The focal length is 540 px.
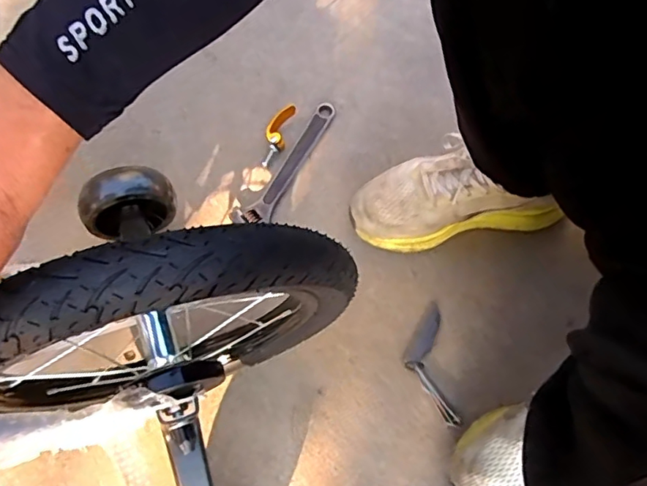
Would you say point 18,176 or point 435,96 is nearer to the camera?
point 18,176

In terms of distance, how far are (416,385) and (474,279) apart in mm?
148

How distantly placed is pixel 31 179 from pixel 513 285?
538mm

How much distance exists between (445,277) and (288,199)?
21.3cm

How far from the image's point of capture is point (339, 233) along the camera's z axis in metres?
0.654

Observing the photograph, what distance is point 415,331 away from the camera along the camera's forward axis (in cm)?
62.3

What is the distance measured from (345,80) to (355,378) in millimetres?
405

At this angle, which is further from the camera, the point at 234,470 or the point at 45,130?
the point at 234,470

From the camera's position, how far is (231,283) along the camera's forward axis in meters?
0.317

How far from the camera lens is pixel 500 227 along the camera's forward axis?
0.660 meters

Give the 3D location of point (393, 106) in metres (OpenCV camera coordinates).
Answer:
(0.094, -0.184, 0.729)

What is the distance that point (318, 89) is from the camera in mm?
742

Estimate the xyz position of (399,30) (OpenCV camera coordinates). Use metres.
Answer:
(0.111, -0.309, 0.784)

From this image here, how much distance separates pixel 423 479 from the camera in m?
0.555

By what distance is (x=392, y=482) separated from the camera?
554mm

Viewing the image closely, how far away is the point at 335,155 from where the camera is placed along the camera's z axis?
0.700m

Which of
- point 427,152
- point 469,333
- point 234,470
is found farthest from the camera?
point 427,152

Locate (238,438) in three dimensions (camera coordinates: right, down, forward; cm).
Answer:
(-9.1, 21.0, 57.8)

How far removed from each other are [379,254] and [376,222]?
1.91 inches

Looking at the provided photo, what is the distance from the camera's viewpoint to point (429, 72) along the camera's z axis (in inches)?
29.51

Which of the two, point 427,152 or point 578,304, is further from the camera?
point 427,152

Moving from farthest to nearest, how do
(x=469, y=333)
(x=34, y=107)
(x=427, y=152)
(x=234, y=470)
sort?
(x=427, y=152)
(x=469, y=333)
(x=234, y=470)
(x=34, y=107)

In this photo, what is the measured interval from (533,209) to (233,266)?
43.9cm
